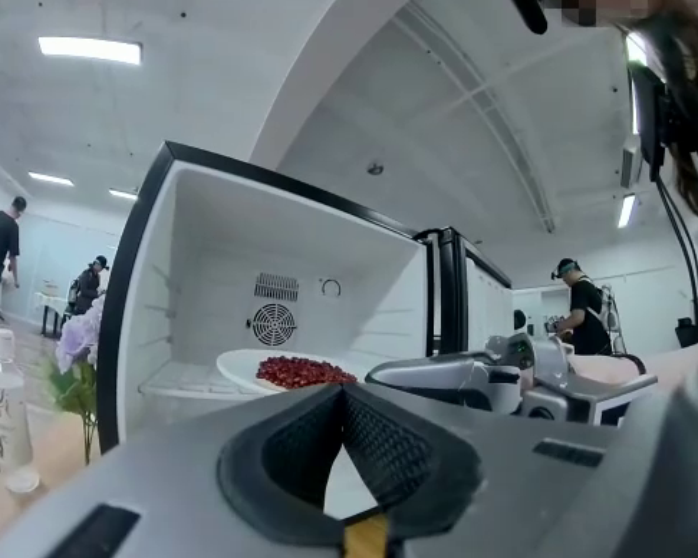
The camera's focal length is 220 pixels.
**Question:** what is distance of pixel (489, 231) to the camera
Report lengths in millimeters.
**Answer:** 4268 mm from the camera.

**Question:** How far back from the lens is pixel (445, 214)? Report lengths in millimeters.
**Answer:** The camera is 3891 mm from pixel (445, 214).

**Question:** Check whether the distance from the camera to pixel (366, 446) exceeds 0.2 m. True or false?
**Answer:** False

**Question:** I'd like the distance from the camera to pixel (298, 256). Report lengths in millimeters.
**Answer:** Roughly 419 mm from the viewpoint.

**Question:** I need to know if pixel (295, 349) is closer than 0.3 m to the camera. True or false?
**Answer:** False

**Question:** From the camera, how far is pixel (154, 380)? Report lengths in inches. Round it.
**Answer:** Roughly 7 in from the viewpoint.

